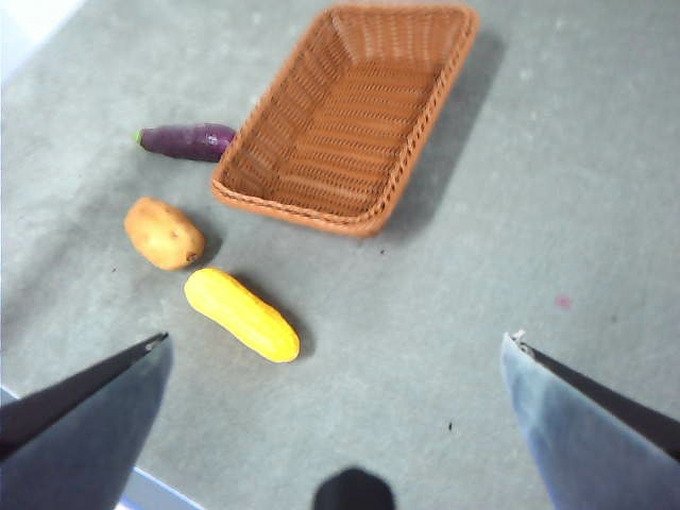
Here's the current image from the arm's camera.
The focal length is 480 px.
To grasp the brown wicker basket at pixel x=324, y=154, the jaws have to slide left.
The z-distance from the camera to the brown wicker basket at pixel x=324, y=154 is five hundred eighteen millimetres.
